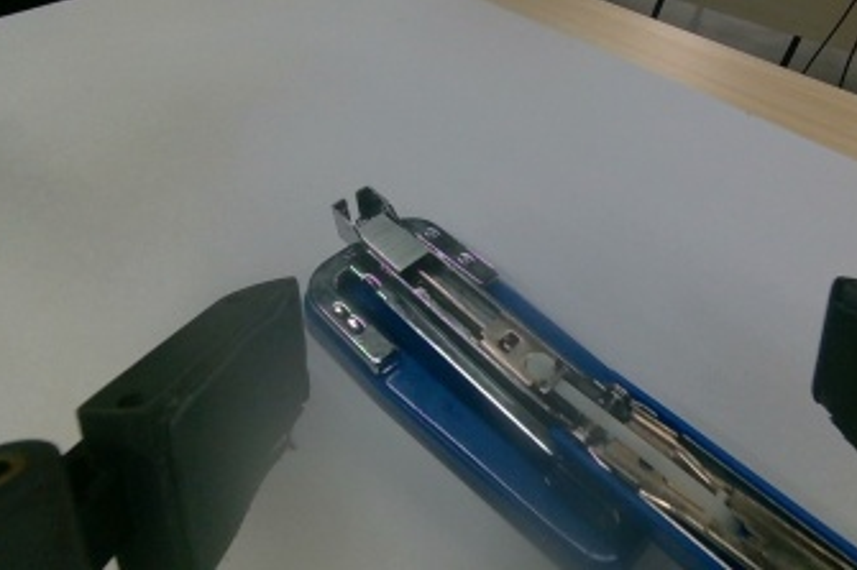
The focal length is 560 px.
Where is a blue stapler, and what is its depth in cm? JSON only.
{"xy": [605, 476], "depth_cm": 12.8}
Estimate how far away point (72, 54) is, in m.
0.321
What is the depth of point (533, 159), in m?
0.255
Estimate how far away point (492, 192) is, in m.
0.240
